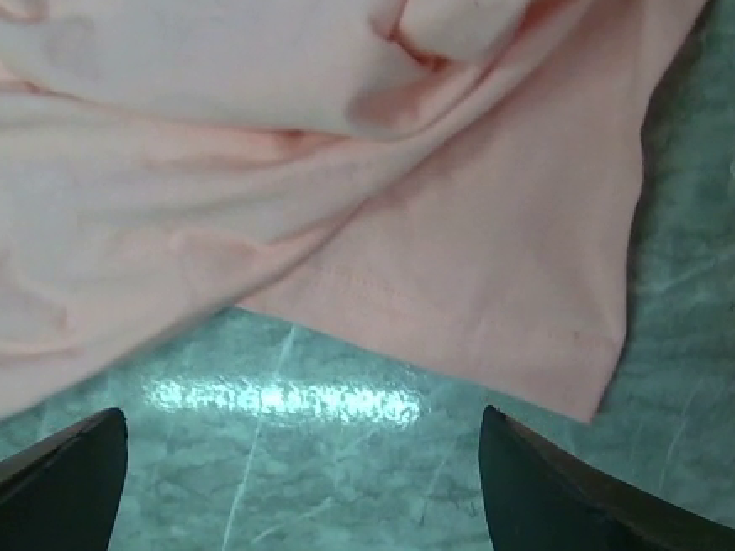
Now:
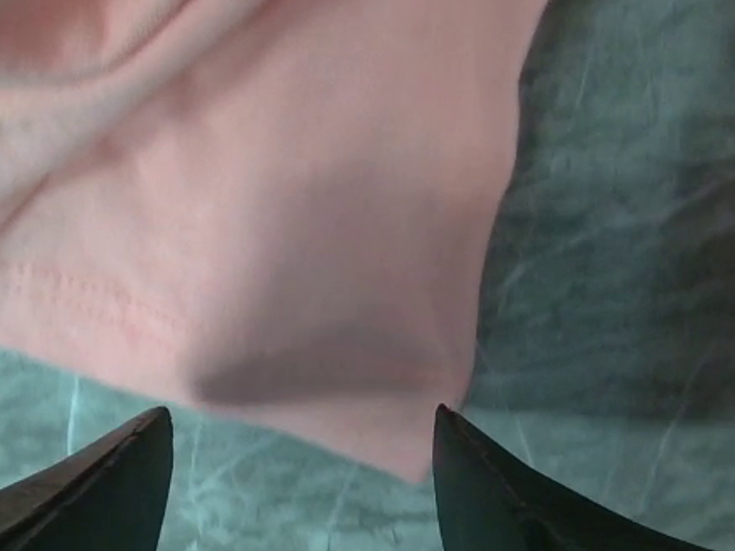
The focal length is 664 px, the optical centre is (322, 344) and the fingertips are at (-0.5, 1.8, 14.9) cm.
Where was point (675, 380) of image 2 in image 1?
[676, 402]
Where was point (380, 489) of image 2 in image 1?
[467, 468]
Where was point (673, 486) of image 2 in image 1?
[678, 489]
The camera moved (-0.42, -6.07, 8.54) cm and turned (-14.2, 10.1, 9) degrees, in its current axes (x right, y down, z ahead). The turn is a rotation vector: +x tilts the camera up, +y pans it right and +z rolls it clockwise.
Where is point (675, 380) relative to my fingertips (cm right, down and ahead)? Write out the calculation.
Match in image 1: (676, 402)
Lens distortion: small
With the camera's turn undone = (676, 402) rotated by (14.2, -10.1, -9) degrees = (534, 194)
Shift in y = 194 - 380 = -186 px
Pixels from centre = 194 - 344 = -150 px
Depth = (focal length * move down - pixels from centre * move ahead) / shift = (664 * (-6.07) - (-150) * 8.54) / (-186) = (-4030.48 - (-1281)) / (-186) = -2749.48 / (-186) = 14.8 cm
Right of the camera = (x - centre x) * depth / focal length = (675 - 322) * 14.8 / 664 = 7.9 cm
Down from the camera = (y - centre y) * depth / focal length = (380 - 344) * 14.8 / 664 = 0.8 cm
Offset = (right, down, depth) - fingertips = (7.9, 0.8, 14.8) - (-0.5, 1.8, 14.9) = (8.4, -1.0, -0.1) cm
Between the fingers? no
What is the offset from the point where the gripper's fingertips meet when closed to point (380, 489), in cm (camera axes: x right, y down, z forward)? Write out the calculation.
Match in image 1: (467, 468)
Lens distortion: small
With the camera's turn undone = (467, 468) rotated by (14.2, -10.1, -9) degrees = (351, 287)
Shift in y = 287 - 489 = -202 px
Pixels from centre = 287 - 344 = -57 px
Depth = (focal length * move down - pixels from centre * move ahead) / shift = (664 * (-6.07) - (-57) * 8.54) / (-202) = (-4030.48 - (-486.78)) / (-202) = -3543.7 / (-202) = 17.5 cm
Right of the camera = (x - centre x) * depth / focal length = (380 - 322) * 17.5 / 664 = 1.5 cm
Down from the camera = (y - centre y) * depth / focal length = (489 - 344) * 17.5 / 664 = 3.8 cm
Offset = (right, down, depth) - fingertips = (1.5, 3.8, 17.5) - (-0.5, 1.8, 14.9) = (2.0, 2.0, 2.6) cm
Between the fingers? no
